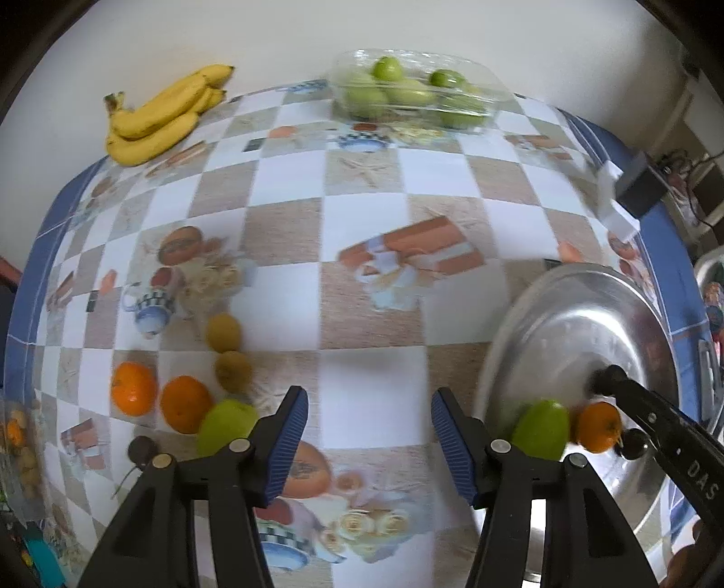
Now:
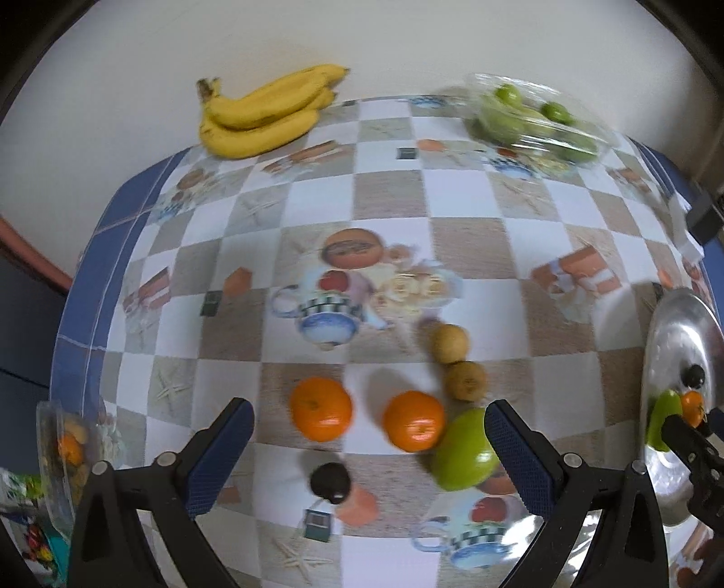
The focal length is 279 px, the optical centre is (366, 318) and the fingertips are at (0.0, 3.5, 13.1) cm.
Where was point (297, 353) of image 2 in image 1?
[133, 341]
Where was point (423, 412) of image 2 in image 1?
[183, 395]
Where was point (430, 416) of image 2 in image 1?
[187, 399]
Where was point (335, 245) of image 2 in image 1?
[168, 244]
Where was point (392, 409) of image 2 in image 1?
[166, 391]
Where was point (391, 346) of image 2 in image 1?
[189, 335]
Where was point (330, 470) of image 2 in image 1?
[141, 442]
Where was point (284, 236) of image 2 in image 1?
[140, 239]
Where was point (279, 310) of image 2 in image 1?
[126, 305]
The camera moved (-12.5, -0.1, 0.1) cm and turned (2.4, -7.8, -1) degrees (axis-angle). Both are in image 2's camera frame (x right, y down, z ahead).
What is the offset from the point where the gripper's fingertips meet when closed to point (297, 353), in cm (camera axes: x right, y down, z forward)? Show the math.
Same point in image 1: (133, 341)
Lens distortion: too large to triangulate
Estimated depth ≈ 20.0 cm
Right of the camera ≈ -5.1 cm
Down from the camera ≈ 2.6 cm
Offset = (right, down, depth) - fingertips = (-5.1, 2.6, 20.0) - (0.0, 3.5, 13.1) = (-5.1, -0.9, 6.9) cm
Between the fingers? no
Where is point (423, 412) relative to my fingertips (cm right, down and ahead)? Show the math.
Same point in image 1: (183, 395)
Lens distortion: too large to triangulate
Estimated depth ≈ 14.7 cm
Right of the camera ≈ 3.2 cm
Down from the camera ≈ 5.2 cm
Offset = (right, down, depth) - fingertips = (3.2, 5.2, 14.7) - (0.0, 3.5, 13.1) = (3.2, 1.7, 1.6) cm
Between the fingers? no
